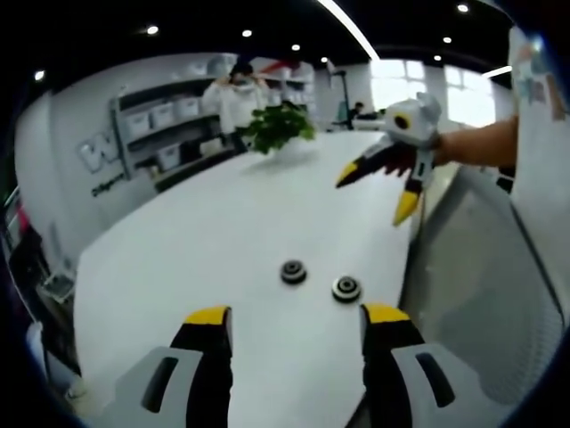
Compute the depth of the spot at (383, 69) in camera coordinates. Roughly 132.0in
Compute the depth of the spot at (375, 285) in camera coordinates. Roughly 10.5in
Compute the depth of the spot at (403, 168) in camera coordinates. Roughly 10.9in
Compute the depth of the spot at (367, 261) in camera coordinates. Roughly 12.3in
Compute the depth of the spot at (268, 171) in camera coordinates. Roughly 33.3in
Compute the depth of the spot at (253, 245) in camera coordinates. Roughly 16.0in
